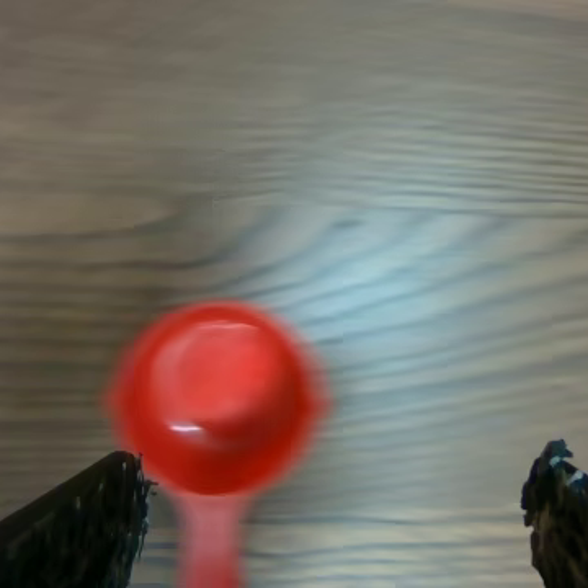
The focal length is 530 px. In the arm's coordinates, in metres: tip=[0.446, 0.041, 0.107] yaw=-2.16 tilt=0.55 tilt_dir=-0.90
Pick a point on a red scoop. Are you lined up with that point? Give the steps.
Red scoop: at (218, 391)
Where the gripper would land: (296, 411)
Gap right in the picture: about -0.027 m
Gap up in the picture: about 0.005 m
Picture right, in the arm's axes = (cos(yaw), sin(yaw)) = (cos(-2.16), sin(-2.16)) = (-0.556, -0.831)
Picture up, in the arm's axes = (-sin(yaw), cos(yaw)) = (0.831, -0.556)
Move = gap right * picture right + gap up * picture up = -0.027 * (-0.556, -0.831) + 0.005 * (0.831, -0.556) = (0.019, 0.020) m
Target = tip + move = (0.446, 0.041) + (0.019, 0.020) = (0.465, 0.061) m
Length of the move = sqrt(0.019^2 + 0.020^2) = 0.028 m
Lined up (within 0.02 m)? 0.028 >= 0.02, so no
